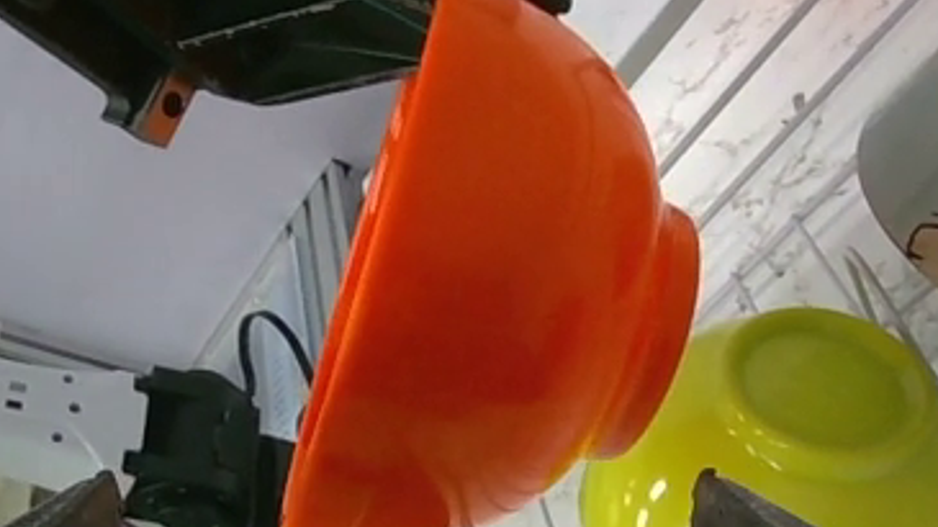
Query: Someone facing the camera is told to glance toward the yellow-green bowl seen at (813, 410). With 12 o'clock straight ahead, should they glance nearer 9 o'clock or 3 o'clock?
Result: 9 o'clock
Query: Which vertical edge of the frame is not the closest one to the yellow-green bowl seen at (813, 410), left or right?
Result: left
